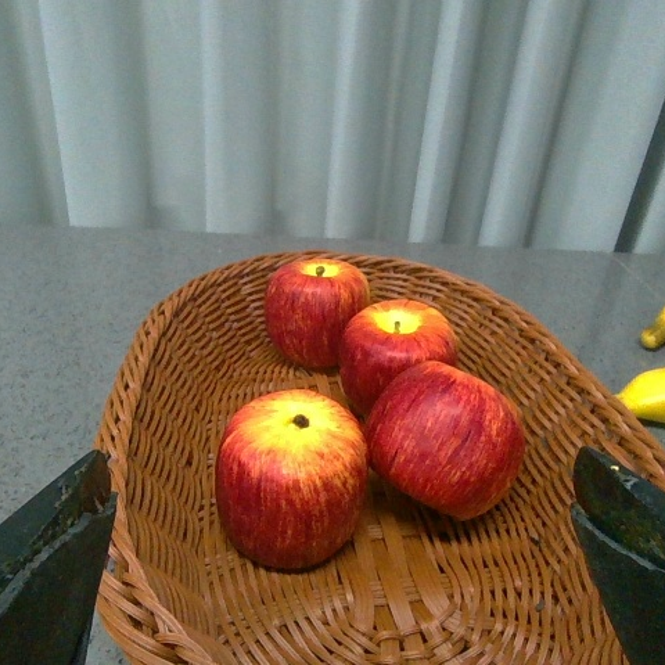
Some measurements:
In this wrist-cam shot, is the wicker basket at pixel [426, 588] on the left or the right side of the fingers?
right
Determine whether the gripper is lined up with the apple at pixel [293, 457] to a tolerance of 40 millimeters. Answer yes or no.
no
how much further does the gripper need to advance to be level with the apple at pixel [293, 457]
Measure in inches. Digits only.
3.5
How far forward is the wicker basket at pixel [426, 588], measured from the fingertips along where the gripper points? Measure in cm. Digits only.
7.2
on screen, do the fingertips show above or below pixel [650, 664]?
above
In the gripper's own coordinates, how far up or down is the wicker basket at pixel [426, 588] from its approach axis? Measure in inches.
down by 5.6
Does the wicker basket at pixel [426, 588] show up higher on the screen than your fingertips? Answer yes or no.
no
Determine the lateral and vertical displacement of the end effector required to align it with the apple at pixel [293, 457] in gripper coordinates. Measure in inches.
left by 0.2, down by 3.3
